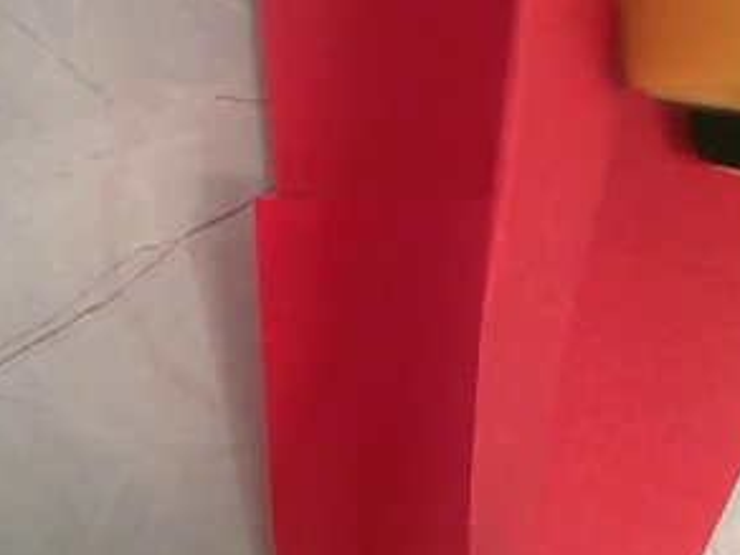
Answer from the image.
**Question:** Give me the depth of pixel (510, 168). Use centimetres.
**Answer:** approx. 11.7 centimetres

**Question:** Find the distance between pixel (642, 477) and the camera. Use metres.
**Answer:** approx. 0.122 metres

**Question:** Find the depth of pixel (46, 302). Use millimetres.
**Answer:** approx. 95 millimetres

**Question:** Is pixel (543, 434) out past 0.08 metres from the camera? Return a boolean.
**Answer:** true

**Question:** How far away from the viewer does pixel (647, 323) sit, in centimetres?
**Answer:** approx. 12.7 centimetres

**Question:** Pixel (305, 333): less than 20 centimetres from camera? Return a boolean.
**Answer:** true

